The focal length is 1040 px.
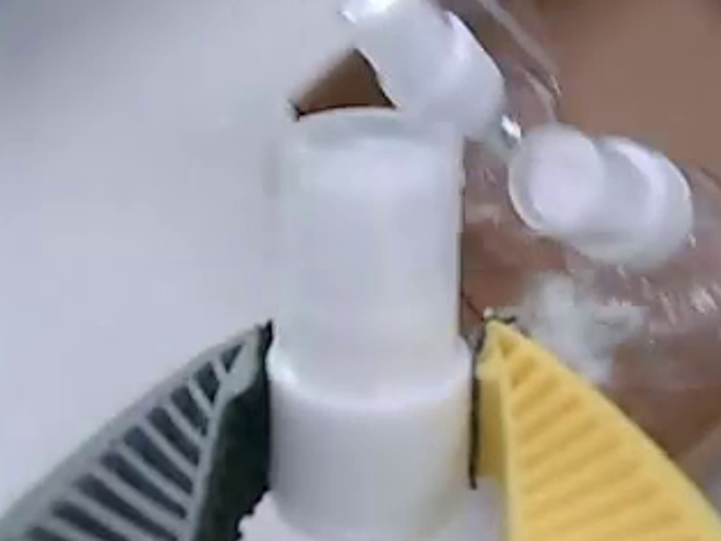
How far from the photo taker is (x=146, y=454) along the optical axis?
105 mm

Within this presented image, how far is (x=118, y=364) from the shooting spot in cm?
39.5

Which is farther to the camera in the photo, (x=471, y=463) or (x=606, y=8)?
(x=606, y=8)

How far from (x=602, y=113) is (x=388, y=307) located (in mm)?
244

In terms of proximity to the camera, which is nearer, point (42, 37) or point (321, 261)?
point (321, 261)

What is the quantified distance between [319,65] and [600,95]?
0.370 ft

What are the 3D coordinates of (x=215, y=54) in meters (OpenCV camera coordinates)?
(-0.059, -0.088, 0.418)

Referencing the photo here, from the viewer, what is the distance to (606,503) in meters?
0.10

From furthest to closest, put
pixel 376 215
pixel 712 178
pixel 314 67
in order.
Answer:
pixel 314 67 → pixel 712 178 → pixel 376 215

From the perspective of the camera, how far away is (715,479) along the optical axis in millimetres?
299

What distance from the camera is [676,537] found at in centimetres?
9.4

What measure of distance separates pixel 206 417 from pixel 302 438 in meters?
0.01

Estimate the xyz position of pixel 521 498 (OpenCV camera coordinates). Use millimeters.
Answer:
(15, 22, 101)

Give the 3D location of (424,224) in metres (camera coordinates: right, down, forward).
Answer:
(0.007, -0.005, 0.110)

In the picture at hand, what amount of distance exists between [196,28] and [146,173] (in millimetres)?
65

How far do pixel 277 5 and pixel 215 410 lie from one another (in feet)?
1.07

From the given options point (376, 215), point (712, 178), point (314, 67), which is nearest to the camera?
point (376, 215)

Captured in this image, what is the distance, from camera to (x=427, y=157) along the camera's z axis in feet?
0.36

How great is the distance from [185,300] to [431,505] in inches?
11.11

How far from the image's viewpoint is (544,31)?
351 millimetres

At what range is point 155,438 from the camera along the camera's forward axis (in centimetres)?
10.5

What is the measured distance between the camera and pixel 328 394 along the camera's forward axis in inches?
4.44

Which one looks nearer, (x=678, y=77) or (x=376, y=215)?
(x=376, y=215)
